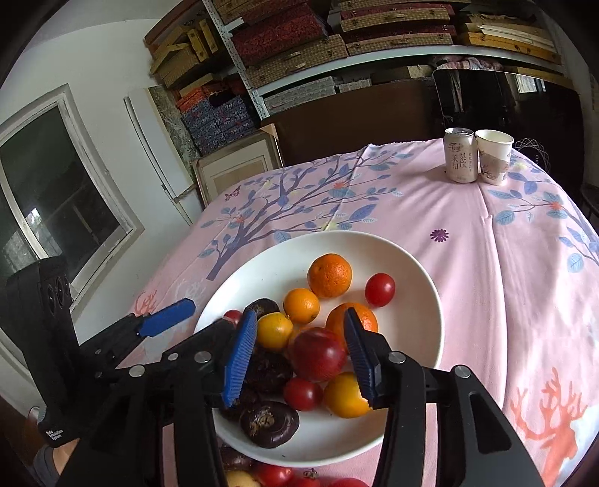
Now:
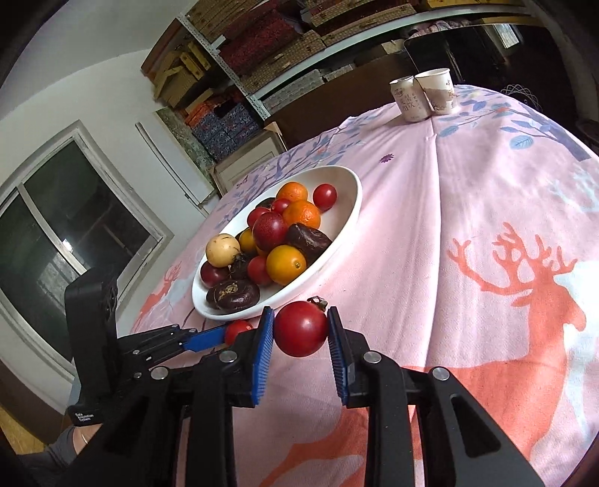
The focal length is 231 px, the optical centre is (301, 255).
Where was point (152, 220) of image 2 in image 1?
[123, 209]
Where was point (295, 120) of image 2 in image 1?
[295, 126]
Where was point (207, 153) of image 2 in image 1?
[193, 143]
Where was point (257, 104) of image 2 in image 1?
[258, 101]
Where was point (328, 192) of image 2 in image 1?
[387, 286]
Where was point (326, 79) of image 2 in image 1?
[338, 90]
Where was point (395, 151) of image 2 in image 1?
[449, 227]
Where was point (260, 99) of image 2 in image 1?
[262, 96]
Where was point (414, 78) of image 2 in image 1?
[474, 136]
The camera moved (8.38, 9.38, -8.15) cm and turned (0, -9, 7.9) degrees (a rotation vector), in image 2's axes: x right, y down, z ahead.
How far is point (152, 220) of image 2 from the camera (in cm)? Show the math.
Same point in image 1: (123, 209)
Lens distortion: too large to triangulate
Estimated depth ≈ 130.3 cm
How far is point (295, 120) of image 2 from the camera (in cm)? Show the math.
Same point in image 1: (295, 126)
Lens distortion: too large to triangulate
Estimated depth ≈ 117.6 cm
